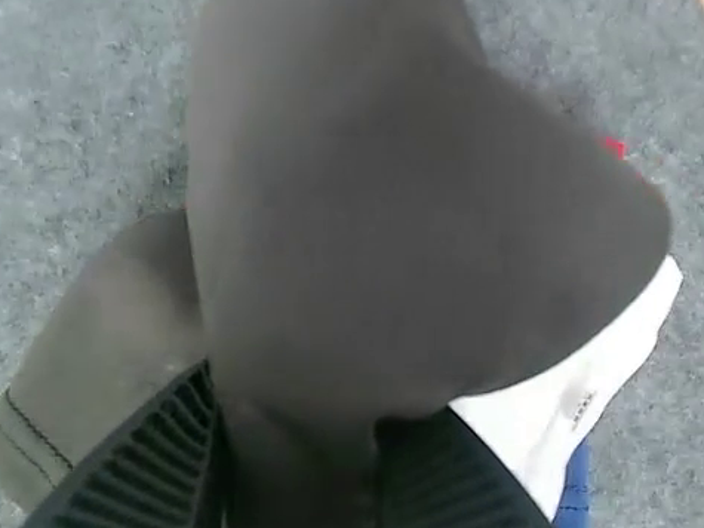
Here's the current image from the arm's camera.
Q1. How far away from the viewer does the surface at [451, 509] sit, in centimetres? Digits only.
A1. 9.1

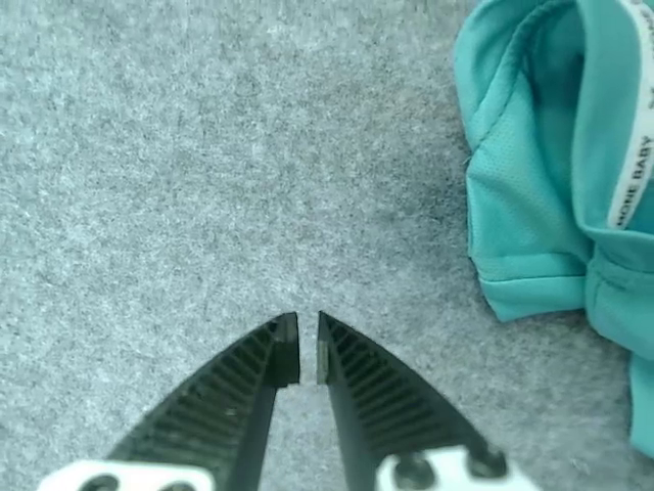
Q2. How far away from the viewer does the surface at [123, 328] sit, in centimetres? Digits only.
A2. 20.7

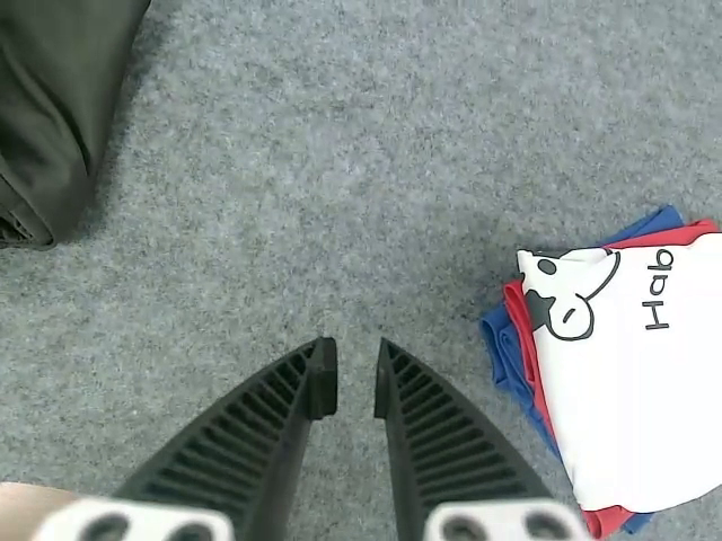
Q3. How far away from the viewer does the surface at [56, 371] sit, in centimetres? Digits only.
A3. 25.6

